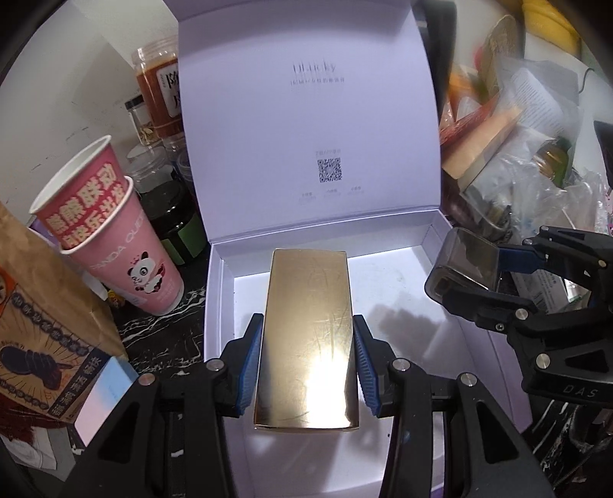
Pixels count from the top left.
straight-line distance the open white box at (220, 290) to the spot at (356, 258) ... 139 millimetres
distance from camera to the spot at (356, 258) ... 243 millimetres
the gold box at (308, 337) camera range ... 105 millimetres
